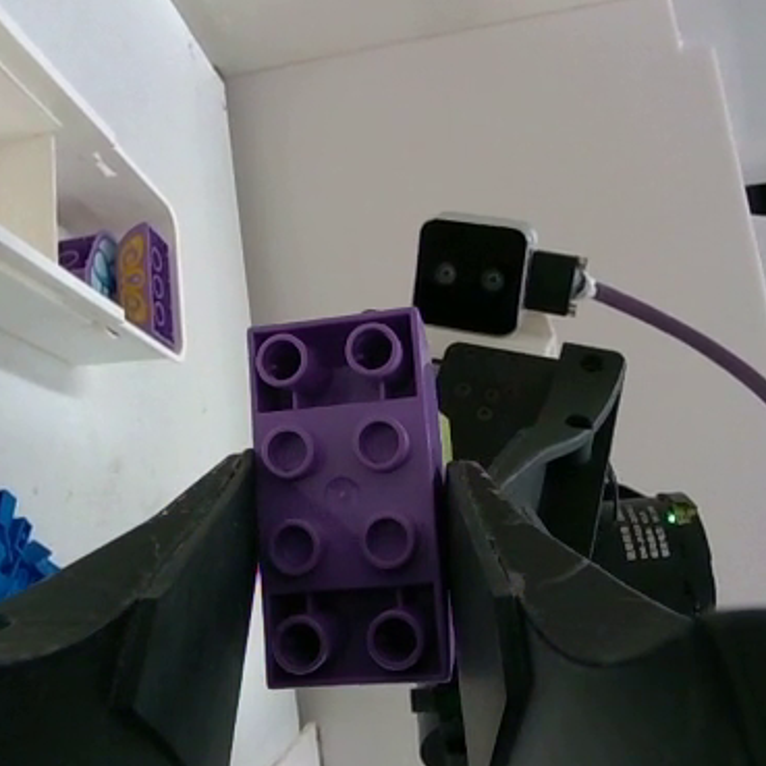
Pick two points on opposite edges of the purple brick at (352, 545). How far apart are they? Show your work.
True size ≈ 6.2 cm
Edge pixels: (340, 319), (360, 682)
Size in pixels = √((360 - 340)² + (682 - 319)²) = 364 px
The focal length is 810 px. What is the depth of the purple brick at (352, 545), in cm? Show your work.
Distance = focal length × true size / size in pixels = 810 × 6.2 / 364 = 13.8 cm
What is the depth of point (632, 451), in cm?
83.5
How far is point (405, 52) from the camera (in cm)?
91.3
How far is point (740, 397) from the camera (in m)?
0.830
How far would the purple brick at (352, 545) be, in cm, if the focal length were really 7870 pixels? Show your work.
Distance = focal length × true size / size in pixels = 7870 × 6.2 / 364 = 134.0 cm
